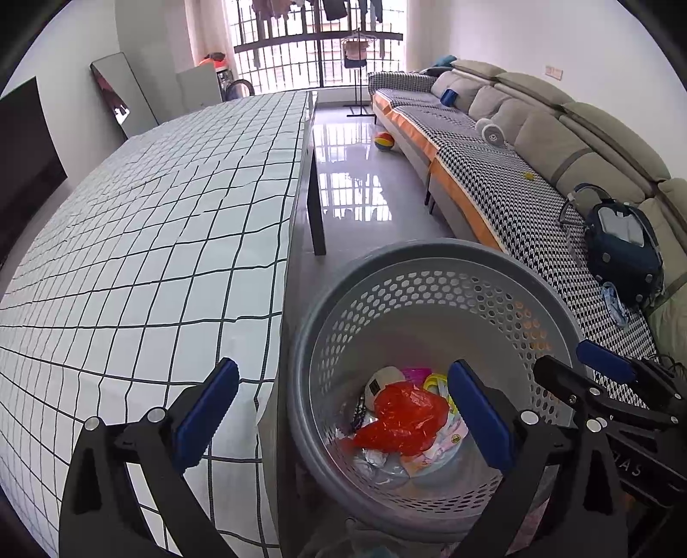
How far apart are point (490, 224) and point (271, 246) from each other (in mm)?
763

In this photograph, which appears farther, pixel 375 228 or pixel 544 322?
pixel 375 228

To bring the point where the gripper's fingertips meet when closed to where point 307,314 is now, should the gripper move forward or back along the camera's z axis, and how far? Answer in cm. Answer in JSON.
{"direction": "forward", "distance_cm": 6.9}

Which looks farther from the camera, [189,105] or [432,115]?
[189,105]

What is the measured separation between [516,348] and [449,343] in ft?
0.296

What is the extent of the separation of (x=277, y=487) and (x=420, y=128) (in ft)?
4.995

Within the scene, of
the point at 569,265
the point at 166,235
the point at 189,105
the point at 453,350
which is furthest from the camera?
the point at 189,105

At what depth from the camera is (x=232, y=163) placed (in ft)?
1.056

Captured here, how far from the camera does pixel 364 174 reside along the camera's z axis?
5.667ft

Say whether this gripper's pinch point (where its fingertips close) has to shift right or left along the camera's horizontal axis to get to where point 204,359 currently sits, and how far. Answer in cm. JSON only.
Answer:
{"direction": "left", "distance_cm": 8.9}

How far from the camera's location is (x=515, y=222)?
2.149 ft

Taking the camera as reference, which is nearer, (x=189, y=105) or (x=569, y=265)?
(x=569, y=265)

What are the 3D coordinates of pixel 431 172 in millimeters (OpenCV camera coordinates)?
(413, -539, 1105)

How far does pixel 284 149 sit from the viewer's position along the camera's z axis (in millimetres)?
339

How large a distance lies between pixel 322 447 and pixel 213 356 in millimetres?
90

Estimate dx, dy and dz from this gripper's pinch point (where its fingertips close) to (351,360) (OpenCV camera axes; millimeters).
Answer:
(9, 51, 166)

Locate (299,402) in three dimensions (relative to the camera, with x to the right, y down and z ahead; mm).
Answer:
(-28, 73, 153)

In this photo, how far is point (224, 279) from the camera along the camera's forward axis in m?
0.188

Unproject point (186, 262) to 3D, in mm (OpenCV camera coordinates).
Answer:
(-140, -22, 204)

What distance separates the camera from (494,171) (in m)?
0.862

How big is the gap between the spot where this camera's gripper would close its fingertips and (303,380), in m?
0.055

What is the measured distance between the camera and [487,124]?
3.495 feet

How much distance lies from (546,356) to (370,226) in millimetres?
1306

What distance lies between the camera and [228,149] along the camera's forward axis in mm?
366

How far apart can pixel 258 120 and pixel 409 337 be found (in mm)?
526

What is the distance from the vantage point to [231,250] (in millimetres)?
210

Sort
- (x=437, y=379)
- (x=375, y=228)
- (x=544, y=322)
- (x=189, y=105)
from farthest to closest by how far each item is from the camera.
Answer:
1. (x=189, y=105)
2. (x=375, y=228)
3. (x=437, y=379)
4. (x=544, y=322)
